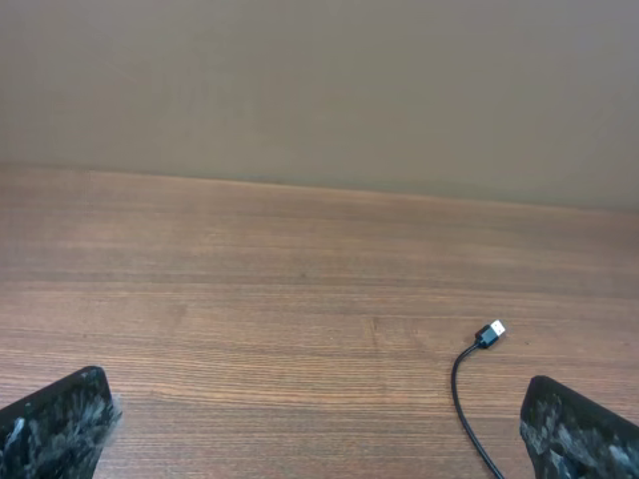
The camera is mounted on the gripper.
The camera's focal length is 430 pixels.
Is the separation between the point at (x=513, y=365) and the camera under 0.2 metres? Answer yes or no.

No

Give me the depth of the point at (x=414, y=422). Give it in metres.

About 0.292 metres from the camera.

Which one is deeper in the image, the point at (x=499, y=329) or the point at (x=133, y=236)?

I think the point at (x=133, y=236).

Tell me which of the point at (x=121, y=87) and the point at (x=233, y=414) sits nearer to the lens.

The point at (x=233, y=414) is nearer the lens.

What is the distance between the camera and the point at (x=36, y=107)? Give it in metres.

It's 0.561 metres away.

